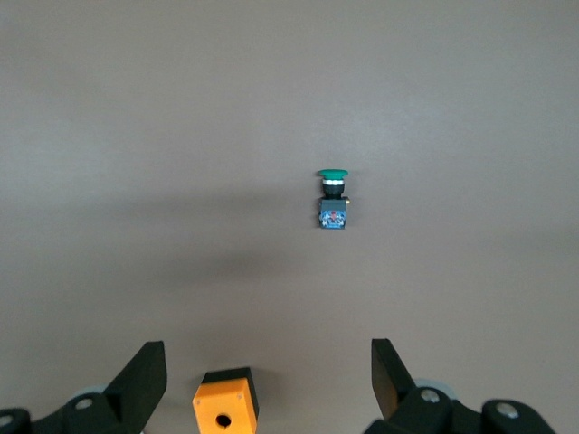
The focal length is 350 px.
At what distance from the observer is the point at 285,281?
1.669 feet

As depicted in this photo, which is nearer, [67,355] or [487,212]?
[487,212]

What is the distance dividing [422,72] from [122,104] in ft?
1.334

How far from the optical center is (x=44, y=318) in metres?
0.537

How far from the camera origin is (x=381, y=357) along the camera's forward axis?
13.2cm

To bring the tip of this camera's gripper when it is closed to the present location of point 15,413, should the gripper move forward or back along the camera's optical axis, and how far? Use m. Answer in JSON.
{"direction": "back", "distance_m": 0.065}

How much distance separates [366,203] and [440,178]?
0.342 feet

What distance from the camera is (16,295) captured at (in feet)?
1.747

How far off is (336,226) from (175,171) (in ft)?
0.777

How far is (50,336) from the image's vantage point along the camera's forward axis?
542 mm

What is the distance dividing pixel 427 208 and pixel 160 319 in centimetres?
42.3

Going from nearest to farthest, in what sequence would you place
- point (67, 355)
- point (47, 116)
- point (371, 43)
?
point (371, 43)
point (47, 116)
point (67, 355)

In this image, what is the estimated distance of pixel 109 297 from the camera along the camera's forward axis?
526 millimetres

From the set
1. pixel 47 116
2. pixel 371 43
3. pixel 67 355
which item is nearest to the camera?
pixel 371 43

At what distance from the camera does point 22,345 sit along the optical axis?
1.794ft

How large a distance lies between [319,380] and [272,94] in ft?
1.387

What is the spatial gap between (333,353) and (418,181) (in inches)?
10.99

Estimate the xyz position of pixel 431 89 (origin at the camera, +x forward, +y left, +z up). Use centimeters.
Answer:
(45.7, -18.3, 16.9)

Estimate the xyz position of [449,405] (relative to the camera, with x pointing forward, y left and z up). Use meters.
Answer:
(0.100, -0.045, -0.054)

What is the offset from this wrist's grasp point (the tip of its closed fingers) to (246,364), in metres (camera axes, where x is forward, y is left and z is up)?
(0.368, 0.058, -0.164)

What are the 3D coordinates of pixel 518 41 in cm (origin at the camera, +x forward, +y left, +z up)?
(44.2, -28.9, 22.6)

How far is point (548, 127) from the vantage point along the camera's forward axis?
45.7 centimetres

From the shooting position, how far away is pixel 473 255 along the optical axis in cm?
48.9

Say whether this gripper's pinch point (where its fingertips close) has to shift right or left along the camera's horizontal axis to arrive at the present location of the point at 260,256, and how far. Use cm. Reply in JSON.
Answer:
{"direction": "left", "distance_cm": 3.5}

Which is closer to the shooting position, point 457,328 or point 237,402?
point 237,402

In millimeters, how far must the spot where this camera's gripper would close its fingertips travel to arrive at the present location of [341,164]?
351

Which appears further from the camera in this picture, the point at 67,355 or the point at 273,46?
the point at 67,355
